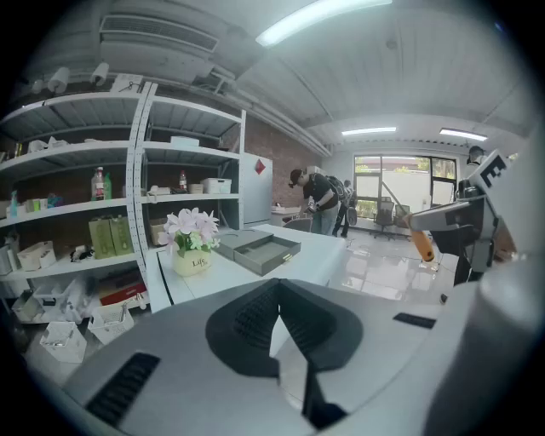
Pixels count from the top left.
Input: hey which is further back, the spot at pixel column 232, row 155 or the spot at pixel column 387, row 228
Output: I'd go with the spot at pixel column 387, row 228.
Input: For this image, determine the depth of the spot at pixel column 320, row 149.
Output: It's about 3.62 metres away.
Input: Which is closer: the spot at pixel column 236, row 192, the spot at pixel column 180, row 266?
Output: I'd say the spot at pixel column 180, row 266.
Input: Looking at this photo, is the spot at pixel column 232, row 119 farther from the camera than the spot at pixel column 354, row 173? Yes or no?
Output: no
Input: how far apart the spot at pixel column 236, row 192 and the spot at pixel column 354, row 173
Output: That's roughly 4.67 metres.
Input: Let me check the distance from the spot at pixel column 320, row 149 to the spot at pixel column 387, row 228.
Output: 3.41 metres or so.
